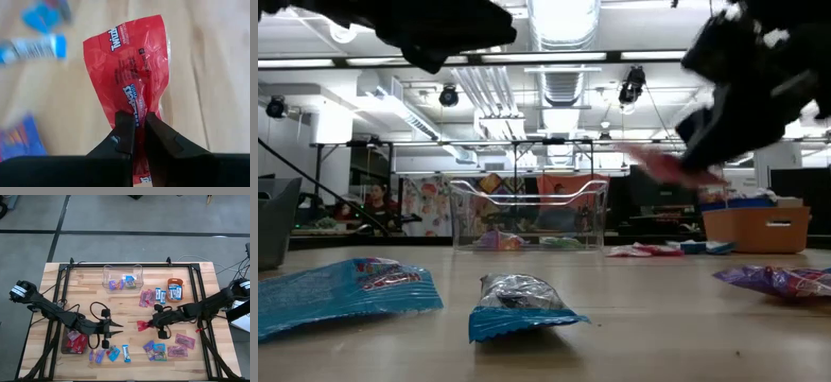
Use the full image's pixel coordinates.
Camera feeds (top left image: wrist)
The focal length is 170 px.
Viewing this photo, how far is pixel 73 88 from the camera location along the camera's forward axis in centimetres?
21.0

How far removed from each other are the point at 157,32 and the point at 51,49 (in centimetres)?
17.4

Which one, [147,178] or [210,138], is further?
[210,138]

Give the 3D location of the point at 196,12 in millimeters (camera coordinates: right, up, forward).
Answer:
(116, 133, 274)

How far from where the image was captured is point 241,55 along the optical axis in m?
0.23

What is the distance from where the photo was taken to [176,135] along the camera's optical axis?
0.239 feet

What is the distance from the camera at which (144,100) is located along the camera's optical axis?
0.10 meters

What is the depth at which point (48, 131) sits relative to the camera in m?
0.18

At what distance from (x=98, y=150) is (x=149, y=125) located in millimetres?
33

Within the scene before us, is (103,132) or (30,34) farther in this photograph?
(30,34)

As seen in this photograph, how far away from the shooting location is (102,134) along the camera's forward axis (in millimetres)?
181

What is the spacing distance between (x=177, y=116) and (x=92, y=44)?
12.3 centimetres

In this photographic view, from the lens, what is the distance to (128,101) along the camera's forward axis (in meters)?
0.10

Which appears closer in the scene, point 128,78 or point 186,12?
point 128,78

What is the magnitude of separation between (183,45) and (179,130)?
124mm

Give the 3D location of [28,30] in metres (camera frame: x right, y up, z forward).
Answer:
(-0.151, 0.098, 0.264)

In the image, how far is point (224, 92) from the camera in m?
0.20

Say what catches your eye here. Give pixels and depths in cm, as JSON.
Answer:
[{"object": "red candy", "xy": [129, 78], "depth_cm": 10.6}]
